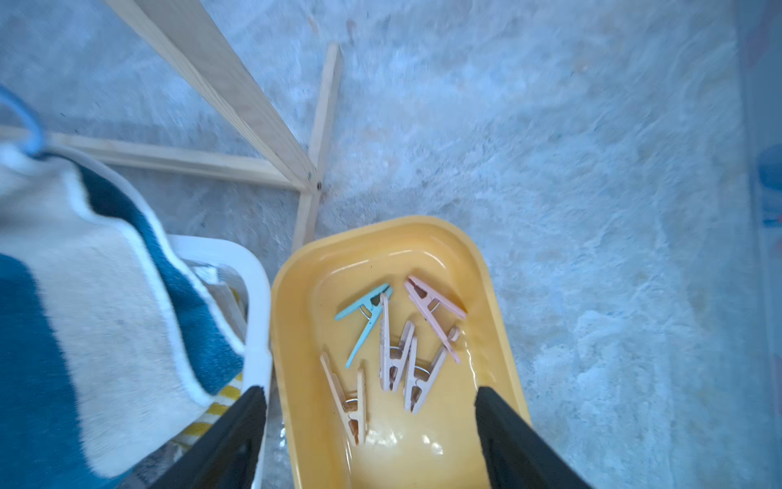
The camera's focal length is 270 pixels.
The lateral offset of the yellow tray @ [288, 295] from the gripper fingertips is 7.1 cm left.
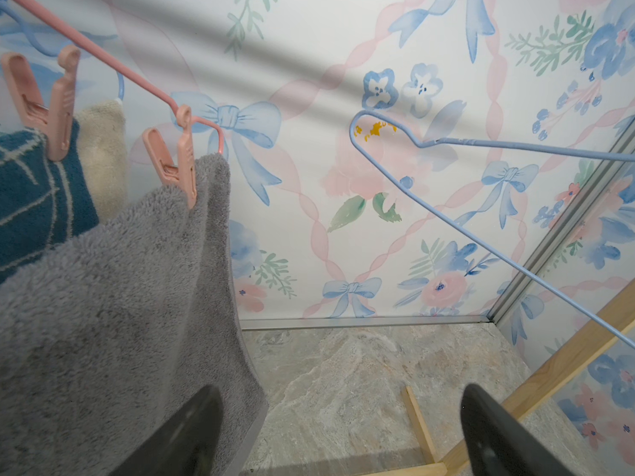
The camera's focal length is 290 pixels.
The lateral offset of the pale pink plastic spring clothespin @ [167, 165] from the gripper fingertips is 12.4 cm left.
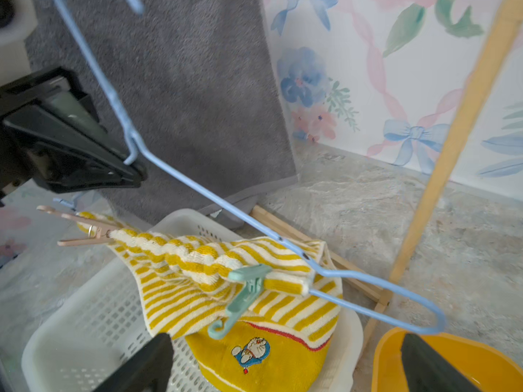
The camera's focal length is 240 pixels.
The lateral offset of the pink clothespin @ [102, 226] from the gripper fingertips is 20.3 cm left.
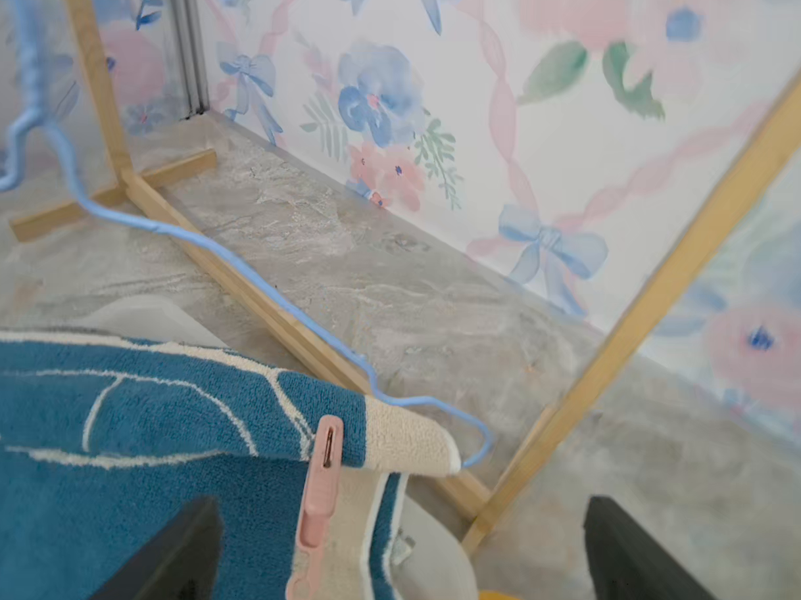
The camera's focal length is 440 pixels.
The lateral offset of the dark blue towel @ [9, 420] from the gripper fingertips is 17.7 cm left.
